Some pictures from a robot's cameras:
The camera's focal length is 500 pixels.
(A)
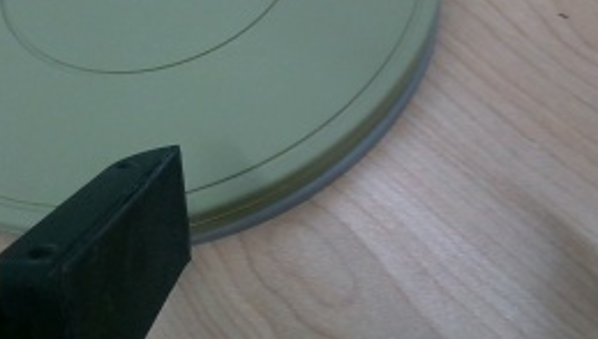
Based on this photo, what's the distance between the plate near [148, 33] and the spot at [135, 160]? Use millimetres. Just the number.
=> 66
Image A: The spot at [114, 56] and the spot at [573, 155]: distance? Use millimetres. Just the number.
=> 120
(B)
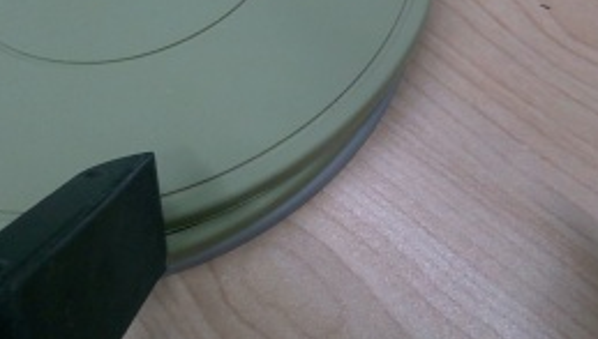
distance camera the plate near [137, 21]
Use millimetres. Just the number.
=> 112
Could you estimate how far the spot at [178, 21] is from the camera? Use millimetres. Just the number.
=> 122
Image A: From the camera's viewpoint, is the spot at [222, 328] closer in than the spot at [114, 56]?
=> Yes.
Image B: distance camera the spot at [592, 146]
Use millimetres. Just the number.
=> 110
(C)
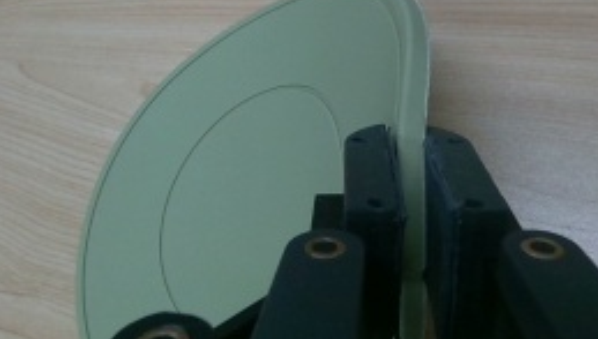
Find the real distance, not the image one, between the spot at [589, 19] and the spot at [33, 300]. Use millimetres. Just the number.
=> 224
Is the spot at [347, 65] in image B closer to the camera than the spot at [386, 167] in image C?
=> No.
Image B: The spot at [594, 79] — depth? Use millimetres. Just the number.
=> 116
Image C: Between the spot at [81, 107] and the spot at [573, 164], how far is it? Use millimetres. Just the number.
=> 204
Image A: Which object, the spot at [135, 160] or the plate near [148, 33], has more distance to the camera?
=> plate near [148, 33]
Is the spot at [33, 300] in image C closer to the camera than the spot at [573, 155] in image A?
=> No.
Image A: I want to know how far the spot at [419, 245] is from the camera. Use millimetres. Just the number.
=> 114
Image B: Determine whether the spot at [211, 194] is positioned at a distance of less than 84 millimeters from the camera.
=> No.
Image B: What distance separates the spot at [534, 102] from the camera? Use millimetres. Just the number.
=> 116
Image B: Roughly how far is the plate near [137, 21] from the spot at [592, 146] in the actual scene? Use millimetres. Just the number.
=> 107
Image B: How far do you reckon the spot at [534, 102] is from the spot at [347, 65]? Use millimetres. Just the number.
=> 47
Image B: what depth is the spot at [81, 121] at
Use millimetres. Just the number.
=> 104
